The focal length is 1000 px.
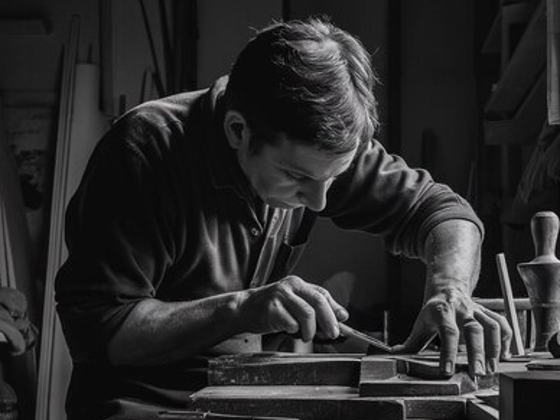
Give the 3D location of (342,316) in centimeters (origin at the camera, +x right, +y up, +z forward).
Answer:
(11, -19, 177)

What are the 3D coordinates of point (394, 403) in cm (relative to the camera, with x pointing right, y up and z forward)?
(17, -29, 147)

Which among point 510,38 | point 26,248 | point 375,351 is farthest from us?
point 26,248

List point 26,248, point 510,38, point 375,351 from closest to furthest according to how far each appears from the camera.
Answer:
point 375,351 → point 510,38 → point 26,248

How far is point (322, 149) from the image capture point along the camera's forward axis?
202 cm

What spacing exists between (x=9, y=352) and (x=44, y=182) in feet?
4.16

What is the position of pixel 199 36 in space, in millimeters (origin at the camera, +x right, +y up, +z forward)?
(-537, 1164, 6737)

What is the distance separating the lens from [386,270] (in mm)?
6452

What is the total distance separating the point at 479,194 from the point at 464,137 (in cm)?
47

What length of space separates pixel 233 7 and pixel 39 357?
8.61 ft

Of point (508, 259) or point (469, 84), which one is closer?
point (508, 259)

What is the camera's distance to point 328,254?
21.4 ft

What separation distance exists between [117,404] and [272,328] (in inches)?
14.5

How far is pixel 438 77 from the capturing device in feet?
21.7

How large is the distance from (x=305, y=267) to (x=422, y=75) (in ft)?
4.91

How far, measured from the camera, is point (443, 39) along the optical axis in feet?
21.7

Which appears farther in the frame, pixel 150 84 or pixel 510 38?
pixel 150 84

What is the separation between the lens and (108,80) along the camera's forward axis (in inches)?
250

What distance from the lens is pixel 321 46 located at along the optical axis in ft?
6.76

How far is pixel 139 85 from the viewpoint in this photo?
6562 mm

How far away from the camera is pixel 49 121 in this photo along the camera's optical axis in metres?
6.36

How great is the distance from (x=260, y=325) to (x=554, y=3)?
166 cm

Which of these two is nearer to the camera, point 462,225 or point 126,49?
point 462,225
